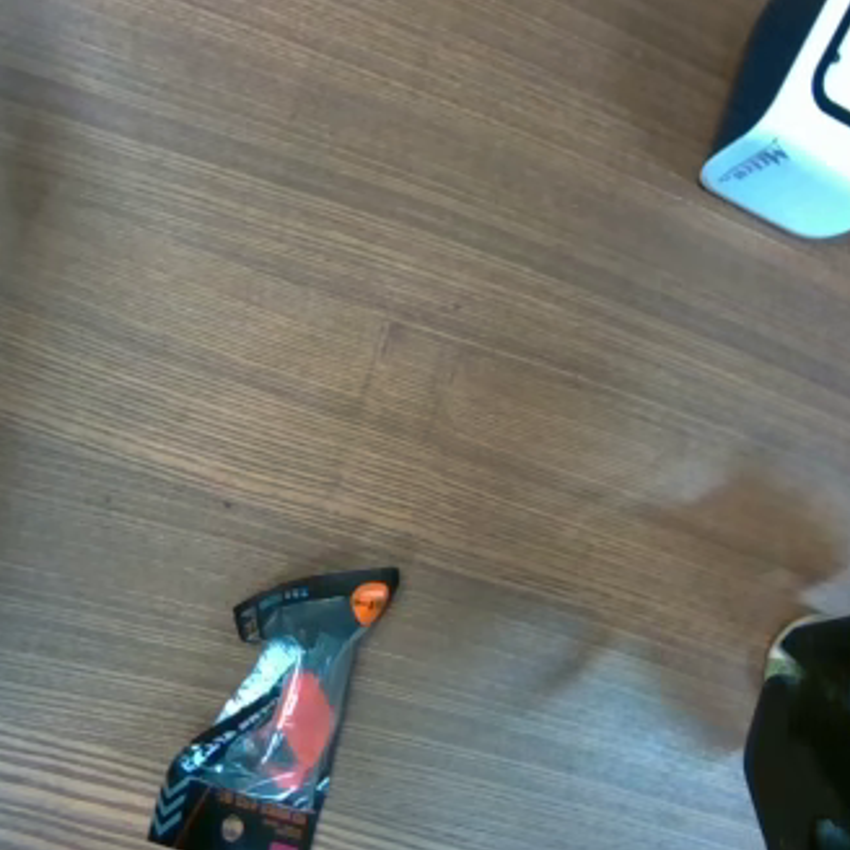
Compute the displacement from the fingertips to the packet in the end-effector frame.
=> 36 millimetres to the left; 220 millimetres down; 180 millimetres forward.
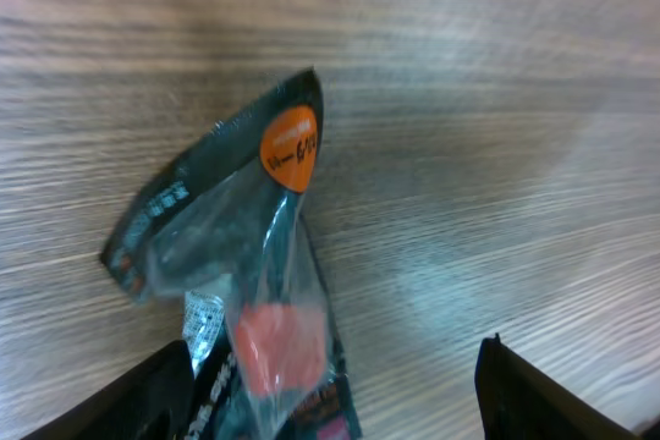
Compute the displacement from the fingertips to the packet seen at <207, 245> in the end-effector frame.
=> 36 millimetres to the left; 16 millimetres up; 27 millimetres forward.
